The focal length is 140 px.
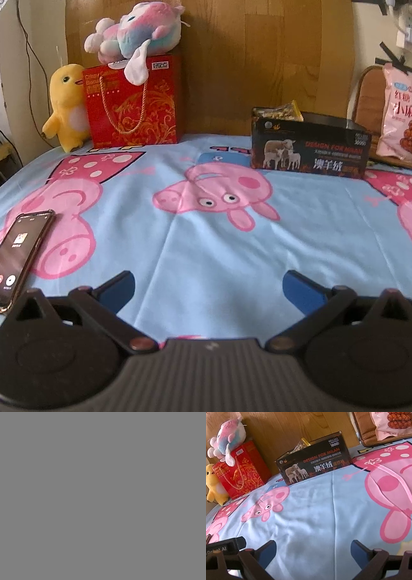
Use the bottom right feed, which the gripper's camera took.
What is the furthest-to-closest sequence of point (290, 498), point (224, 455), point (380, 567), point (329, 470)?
1. point (224, 455)
2. point (329, 470)
3. point (290, 498)
4. point (380, 567)

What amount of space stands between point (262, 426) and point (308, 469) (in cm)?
34.7

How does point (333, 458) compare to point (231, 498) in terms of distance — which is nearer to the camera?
point (333, 458)

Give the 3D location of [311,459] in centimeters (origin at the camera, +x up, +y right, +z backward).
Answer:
(9.6, 0.5, -37.3)

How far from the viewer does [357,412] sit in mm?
479

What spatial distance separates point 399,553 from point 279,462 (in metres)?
0.357

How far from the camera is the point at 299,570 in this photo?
6.55 inches

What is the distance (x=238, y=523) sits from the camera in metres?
0.363

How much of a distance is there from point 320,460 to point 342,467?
59 millimetres

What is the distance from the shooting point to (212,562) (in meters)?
0.064

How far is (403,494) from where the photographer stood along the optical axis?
19.0 cm

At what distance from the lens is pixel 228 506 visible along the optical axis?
57.2 cm

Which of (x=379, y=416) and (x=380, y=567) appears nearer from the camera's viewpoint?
(x=380, y=567)

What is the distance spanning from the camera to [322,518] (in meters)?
0.233

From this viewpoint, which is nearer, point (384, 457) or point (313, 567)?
point (313, 567)

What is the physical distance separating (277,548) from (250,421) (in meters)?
0.571

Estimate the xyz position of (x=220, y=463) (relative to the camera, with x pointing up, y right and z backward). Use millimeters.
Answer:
(147, -385, -543)

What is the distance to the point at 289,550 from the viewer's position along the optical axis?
0.666 ft

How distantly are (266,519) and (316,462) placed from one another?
0.190m

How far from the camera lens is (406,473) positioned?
8.92 inches

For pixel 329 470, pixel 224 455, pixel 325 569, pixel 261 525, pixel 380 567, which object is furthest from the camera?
pixel 224 455

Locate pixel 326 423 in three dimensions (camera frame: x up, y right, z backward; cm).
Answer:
(28.7, 6.7, -53.0)

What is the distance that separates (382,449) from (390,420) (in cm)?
13.7
